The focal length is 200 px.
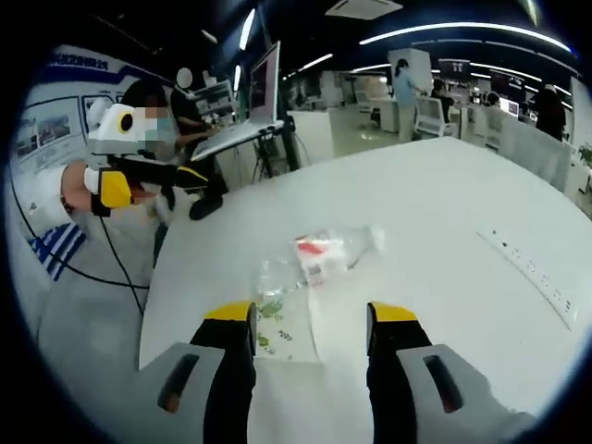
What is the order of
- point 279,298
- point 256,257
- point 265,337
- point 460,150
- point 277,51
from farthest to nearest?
point 460,150 → point 277,51 → point 256,257 → point 279,298 → point 265,337

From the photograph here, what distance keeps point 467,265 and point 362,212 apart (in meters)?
0.209

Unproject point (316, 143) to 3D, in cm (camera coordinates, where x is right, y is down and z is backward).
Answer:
(10.5, -73.9, -193.1)

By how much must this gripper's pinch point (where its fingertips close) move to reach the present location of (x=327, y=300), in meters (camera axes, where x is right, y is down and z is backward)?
(0.014, 0.046, -0.090)

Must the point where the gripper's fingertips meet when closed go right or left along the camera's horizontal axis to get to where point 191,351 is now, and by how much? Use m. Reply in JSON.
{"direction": "left", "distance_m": 0.056}

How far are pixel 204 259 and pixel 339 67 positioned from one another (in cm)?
567.8

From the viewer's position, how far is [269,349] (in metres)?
0.134

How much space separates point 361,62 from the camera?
3.887 metres

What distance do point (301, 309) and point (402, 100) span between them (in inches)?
144.21

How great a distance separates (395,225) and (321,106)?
5493 mm

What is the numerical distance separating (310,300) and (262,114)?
22.08 inches

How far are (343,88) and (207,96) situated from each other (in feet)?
11.477

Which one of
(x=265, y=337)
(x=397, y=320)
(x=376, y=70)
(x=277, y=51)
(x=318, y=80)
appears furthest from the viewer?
(x=318, y=80)

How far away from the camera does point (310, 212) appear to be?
1.241 ft

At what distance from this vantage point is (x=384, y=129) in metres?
3.798

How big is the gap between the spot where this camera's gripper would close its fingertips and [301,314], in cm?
3.3

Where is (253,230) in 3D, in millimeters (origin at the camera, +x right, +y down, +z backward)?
(-99, 29, -360)

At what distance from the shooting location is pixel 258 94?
561mm

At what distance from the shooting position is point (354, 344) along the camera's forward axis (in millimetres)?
165

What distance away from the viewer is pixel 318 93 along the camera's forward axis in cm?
466.4

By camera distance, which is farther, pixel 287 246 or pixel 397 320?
pixel 287 246

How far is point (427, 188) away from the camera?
377mm

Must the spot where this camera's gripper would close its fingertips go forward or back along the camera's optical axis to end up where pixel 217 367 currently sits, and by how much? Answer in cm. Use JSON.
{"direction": "back", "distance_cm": 8.0}

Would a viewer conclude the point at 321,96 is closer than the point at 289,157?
No

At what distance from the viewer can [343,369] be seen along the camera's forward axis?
0.473 feet

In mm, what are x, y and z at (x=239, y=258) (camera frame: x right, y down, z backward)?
(-111, 71, -303)

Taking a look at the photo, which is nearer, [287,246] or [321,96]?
[287,246]
